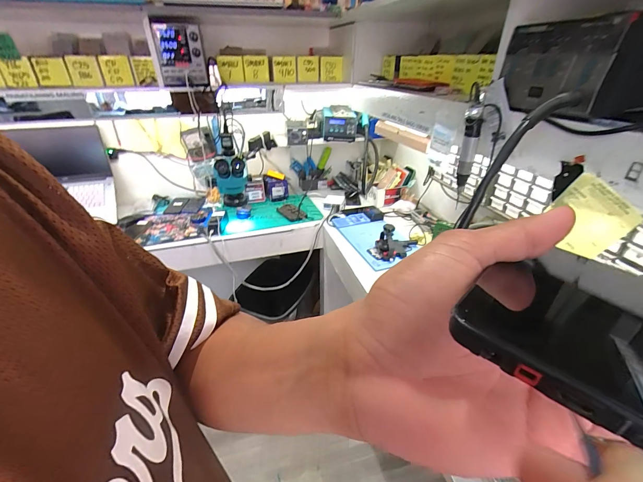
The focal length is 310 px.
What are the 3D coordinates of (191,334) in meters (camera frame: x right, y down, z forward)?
(-0.102, 0.073, 0.243)

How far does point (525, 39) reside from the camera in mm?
514

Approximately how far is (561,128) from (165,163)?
1.42m

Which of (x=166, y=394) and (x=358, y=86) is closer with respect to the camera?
(x=166, y=394)

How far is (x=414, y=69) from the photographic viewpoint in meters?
1.04

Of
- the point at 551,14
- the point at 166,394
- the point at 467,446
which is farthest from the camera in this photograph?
the point at 551,14

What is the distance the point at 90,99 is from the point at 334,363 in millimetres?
2756

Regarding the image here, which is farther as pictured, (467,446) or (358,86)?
(358,86)

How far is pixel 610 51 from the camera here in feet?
1.33

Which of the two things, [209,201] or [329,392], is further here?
[209,201]

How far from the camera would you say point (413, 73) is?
3.446 ft

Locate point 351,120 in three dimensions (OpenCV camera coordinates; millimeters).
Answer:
(132, -533, 1368)

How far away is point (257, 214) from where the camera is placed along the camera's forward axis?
1398 mm

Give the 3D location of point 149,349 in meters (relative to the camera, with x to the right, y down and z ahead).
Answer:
(-0.119, 0.075, 0.214)

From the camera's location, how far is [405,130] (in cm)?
94.9

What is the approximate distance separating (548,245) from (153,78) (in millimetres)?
1242

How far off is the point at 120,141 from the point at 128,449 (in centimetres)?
143.3

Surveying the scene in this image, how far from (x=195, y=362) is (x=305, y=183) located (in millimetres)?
1448

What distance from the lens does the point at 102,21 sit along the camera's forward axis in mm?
1017

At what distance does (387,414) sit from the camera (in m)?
0.12

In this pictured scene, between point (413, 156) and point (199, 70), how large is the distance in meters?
0.94

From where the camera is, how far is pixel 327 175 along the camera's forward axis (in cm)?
161.8

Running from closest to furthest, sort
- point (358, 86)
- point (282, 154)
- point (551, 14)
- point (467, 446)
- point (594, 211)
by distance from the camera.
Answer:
1. point (467, 446)
2. point (594, 211)
3. point (551, 14)
4. point (358, 86)
5. point (282, 154)
